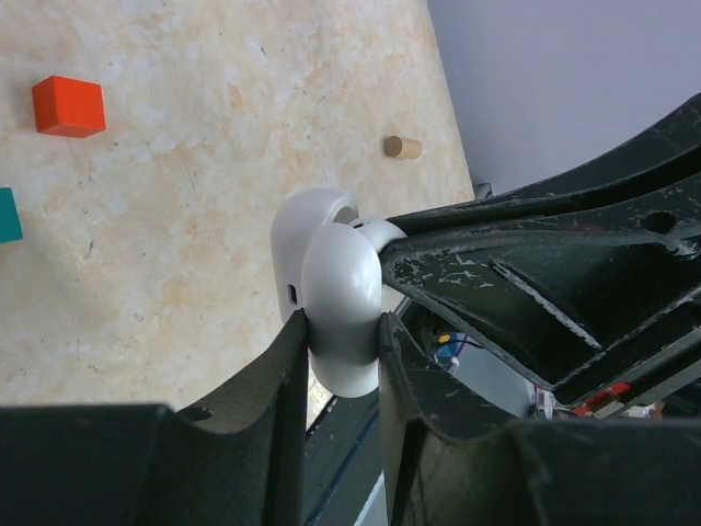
> What depth does the camera see the spot at pixel (260, 189) at? No need to be exact. Use a full sentence.
The z-distance from the camera to the spot at pixel (260, 189) is 39 centimeters.
> What's the straight distance from the spot at pixel (566, 47) over to the spot at pixel (336, 82)? No need to be exact. Use a full sentence.
distance from the spot at pixel (566, 47) to the spot at pixel (336, 82) is roughly 37 centimeters
> The spot at pixel (336, 82) vs the spot at pixel (21, 181), which is nearer the lens? Use a full sentence.
Comparing the spot at pixel (336, 82) and the spot at pixel (21, 181), the smaller distance from the camera belongs to the spot at pixel (21, 181).
> Is the spot at pixel (349, 279) or the spot at pixel (566, 47) the nearer one? Use a full sentence.
Checking the spot at pixel (349, 279) against the spot at pixel (566, 47), the one with less depth is the spot at pixel (349, 279).
> The spot at pixel (387, 87) and the spot at pixel (307, 197): which one is nearer to the camera? Use a full sentence.
In this photo, of the spot at pixel (387, 87) and the spot at pixel (307, 197), the one closer to the camera is the spot at pixel (307, 197).
> Please give distance of the spot at pixel (307, 197) from the spot at pixel (349, 279). No need to be exact. Use a full sentence.
As the crow flies, the spot at pixel (307, 197) to the spot at pixel (349, 279) is 3 centimeters.
